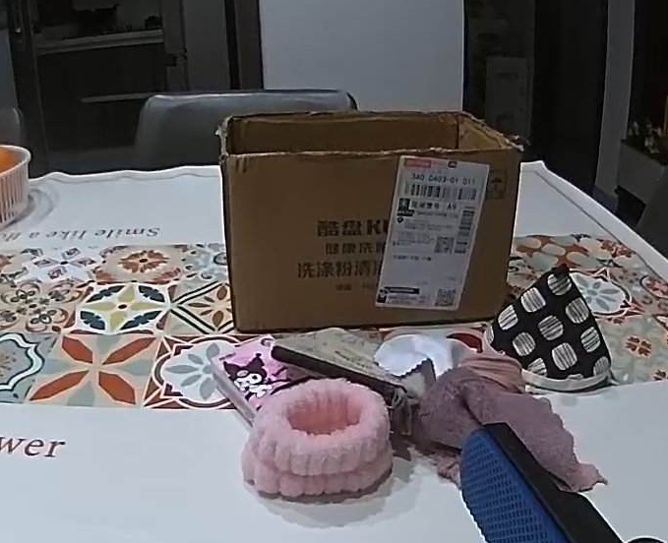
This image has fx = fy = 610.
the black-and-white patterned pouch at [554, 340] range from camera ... 425 mm
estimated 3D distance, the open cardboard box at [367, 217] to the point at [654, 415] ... 268 mm
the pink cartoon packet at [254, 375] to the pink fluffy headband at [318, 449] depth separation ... 88 mm
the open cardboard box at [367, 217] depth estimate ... 455 mm
